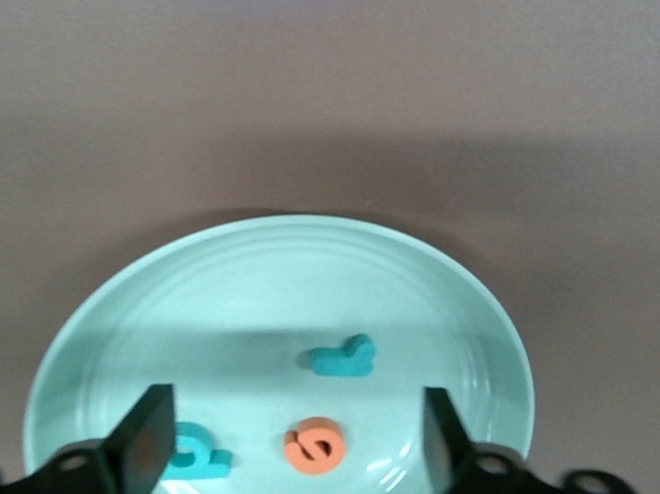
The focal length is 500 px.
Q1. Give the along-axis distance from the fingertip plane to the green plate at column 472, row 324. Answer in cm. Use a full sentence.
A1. Along the gripper's pointing direction, the green plate at column 472, row 324 lies ahead of the fingertips by 3.8 cm.

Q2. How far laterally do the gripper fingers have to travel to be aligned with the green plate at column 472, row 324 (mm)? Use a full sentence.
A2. To be in line with the green plate at column 472, row 324, the fingertips should slide 67 mm to the right.

